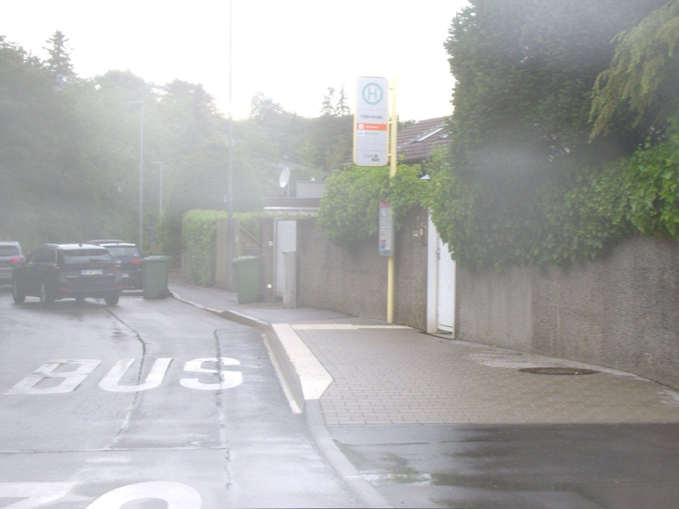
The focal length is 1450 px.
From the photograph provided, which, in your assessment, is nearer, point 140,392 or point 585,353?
point 140,392

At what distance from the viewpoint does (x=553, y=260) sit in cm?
1554

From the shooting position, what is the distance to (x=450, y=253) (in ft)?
65.7

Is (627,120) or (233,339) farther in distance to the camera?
(233,339)

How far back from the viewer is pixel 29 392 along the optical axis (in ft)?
46.3

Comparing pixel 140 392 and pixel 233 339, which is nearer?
pixel 140 392

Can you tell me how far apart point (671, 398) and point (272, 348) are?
25.5 ft

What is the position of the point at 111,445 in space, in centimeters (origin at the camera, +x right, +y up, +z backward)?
(-162, -135, -1034)

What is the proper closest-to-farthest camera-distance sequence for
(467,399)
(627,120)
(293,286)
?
(467,399)
(627,120)
(293,286)

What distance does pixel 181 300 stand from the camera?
112 feet

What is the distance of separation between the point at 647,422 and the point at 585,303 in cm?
365

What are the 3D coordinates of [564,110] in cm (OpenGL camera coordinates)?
(215, 136, -1383)

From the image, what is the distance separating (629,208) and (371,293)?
36.7 ft

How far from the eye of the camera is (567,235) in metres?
15.0

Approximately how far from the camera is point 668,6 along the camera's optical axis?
44.7 ft

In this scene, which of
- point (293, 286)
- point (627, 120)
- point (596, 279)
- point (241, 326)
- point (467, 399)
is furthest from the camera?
point (293, 286)

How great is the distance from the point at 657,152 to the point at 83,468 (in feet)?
26.0

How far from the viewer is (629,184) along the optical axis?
13.3 metres

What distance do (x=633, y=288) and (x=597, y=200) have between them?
36.2 inches

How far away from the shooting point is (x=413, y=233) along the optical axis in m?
21.5

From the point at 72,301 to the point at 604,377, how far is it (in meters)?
21.5

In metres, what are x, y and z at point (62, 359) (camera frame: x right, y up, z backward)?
(-3.37, -1.27, -17.69)

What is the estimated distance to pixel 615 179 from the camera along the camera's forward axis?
1369cm
